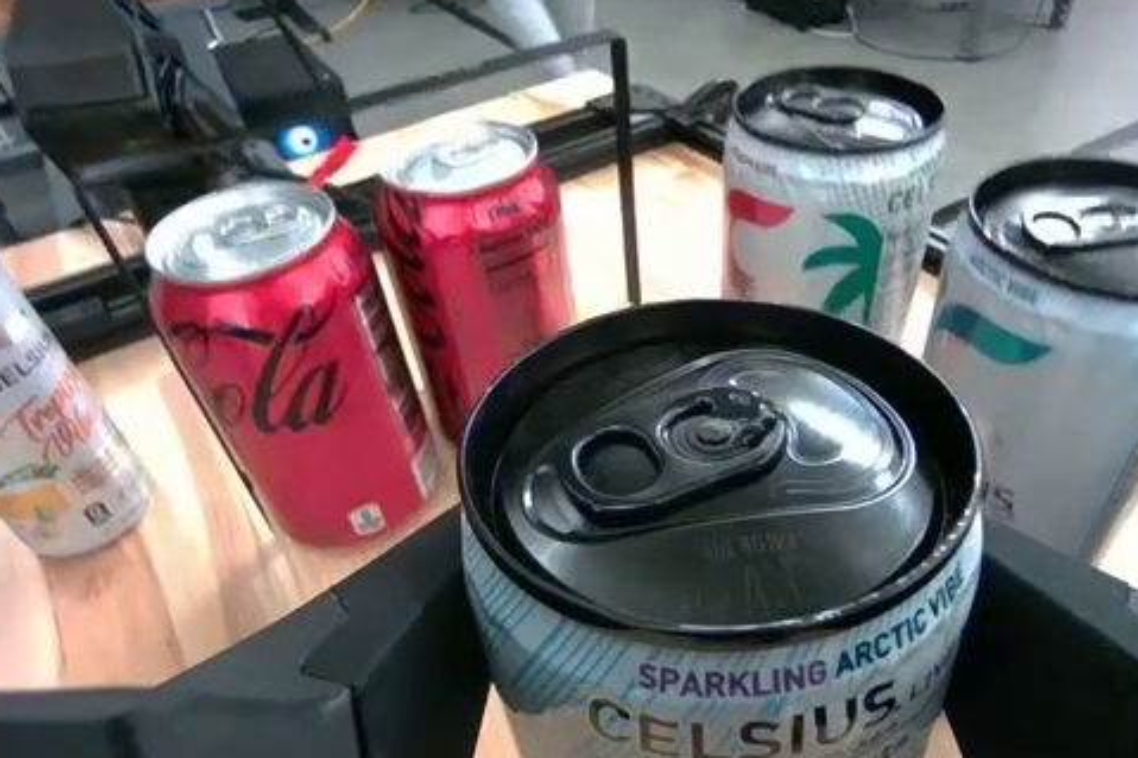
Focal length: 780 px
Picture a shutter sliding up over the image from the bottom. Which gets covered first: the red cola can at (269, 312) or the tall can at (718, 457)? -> the tall can
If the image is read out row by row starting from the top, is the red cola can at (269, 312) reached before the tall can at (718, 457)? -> yes
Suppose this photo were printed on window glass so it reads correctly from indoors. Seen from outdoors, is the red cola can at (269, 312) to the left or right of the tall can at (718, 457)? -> right
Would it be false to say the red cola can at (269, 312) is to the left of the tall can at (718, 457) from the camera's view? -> no
